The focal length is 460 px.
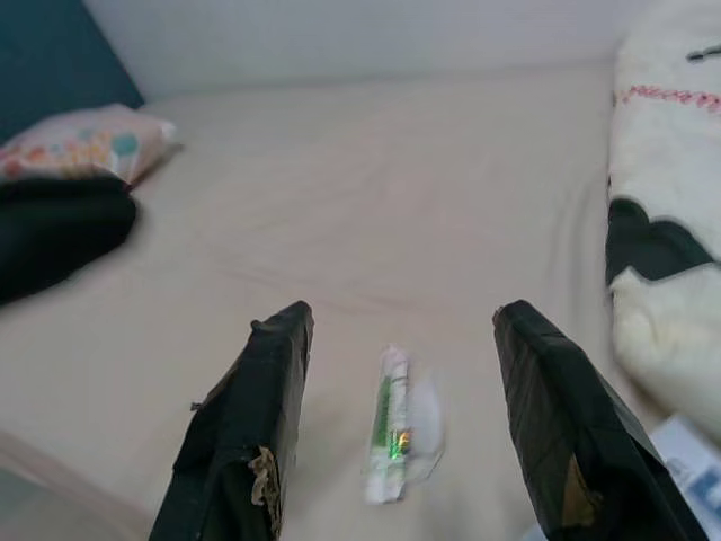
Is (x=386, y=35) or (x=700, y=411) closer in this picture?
(x=700, y=411)

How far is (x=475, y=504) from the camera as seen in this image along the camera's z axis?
13.54 inches

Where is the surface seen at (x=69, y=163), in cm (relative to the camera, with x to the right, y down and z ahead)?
(-51.9, -18.1, 81.0)

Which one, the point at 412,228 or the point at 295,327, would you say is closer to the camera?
the point at 295,327

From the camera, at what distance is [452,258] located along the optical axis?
53.6 centimetres

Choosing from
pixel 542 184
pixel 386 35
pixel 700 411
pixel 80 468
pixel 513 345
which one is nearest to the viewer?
pixel 513 345

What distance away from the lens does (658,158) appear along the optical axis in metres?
0.49

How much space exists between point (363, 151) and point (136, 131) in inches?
17.54

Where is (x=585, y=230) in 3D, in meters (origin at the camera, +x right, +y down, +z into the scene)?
(0.251, -0.039, 0.511)

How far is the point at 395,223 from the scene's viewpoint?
61.2cm

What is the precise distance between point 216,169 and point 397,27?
1.453 ft

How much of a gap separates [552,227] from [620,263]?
11.6 centimetres

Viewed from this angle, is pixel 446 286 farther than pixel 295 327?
Yes

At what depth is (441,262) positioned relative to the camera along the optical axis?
0.54 m

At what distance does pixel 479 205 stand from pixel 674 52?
358 mm

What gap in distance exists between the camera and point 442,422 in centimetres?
39.4

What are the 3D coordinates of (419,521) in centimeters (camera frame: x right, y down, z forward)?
(4.4, 19.4, 34.6)

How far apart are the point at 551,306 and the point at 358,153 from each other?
0.45m

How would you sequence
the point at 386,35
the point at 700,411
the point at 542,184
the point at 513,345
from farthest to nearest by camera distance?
1. the point at 386,35
2. the point at 542,184
3. the point at 700,411
4. the point at 513,345

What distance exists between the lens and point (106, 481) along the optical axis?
0.46 m

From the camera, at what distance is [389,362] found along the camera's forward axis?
0.45 metres

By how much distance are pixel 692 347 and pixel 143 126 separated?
0.92m

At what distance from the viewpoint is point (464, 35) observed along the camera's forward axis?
2.794 ft
